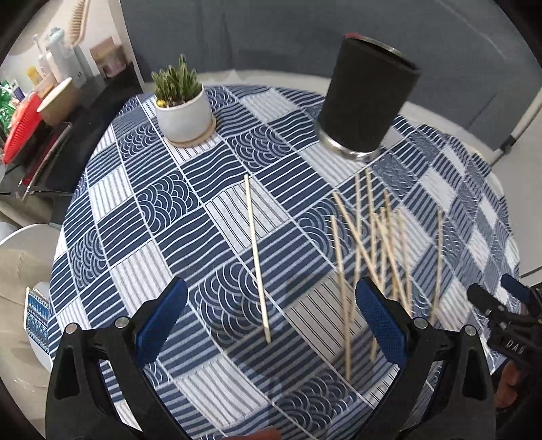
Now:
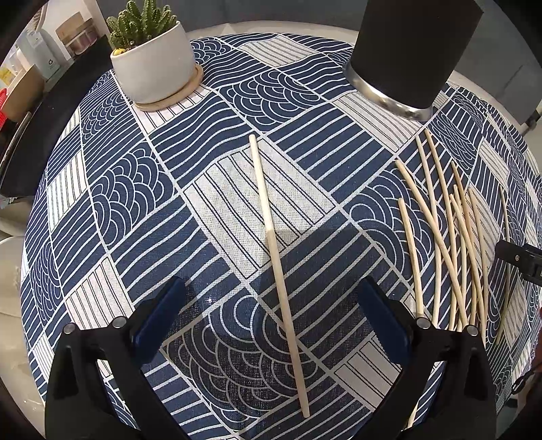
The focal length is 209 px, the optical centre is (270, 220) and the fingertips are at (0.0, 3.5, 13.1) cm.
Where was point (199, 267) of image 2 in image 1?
[212, 246]
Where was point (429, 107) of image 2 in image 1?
[375, 150]
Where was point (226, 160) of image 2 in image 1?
[230, 189]
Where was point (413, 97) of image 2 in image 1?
[359, 145]
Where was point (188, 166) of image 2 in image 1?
[207, 190]
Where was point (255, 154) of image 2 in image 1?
[247, 186]
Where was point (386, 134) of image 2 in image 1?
[332, 174]
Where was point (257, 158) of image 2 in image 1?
[248, 189]
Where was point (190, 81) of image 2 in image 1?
[207, 129]
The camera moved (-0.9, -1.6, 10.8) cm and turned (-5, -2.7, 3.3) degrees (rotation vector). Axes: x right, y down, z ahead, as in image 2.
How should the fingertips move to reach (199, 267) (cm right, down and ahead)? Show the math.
Same point in image 1: (212, 246)
Lens distortion: small
Without the rotation = (212, 246) rotated by (5, 2.7, -3.3) degrees = (224, 230)
Parallax in y = 230 - 267 = -37 px
Pixels from centre = 230 - 220 = 10 px
Depth = (focal length · move down - pixels from centre · move ahead) / parallax = (209 · (-1.6) - 10 · 10.8) / (-37) = (-334.4 - 108) / (-37) = -442.4 / (-37) = 12.0 cm
Right of the camera ≈ -4.3 cm
Down from the camera ≈ 2.8 cm
From the fingertips = (right, down, depth) - fingertips = (-4.3, 2.8, 12.0) - (0.0, 3.5, 13.1) = (-4.3, -0.7, -1.1) cm
Would the fingertips close on that exact spot? maybe
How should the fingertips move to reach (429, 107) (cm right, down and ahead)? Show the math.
Same point in image 1: (375, 150)
Lens distortion: too large to triangulate
Depth by eye ≈ 15.6 cm
Right of the camera ≈ 17.7 cm
Down from the camera ≈ -12.7 cm
From the fingertips = (right, down, depth) - fingertips = (17.7, -12.7, 15.6) - (0.0, 3.5, 13.1) = (17.7, -16.2, 2.5) cm
Would the fingertips close on that exact spot? no
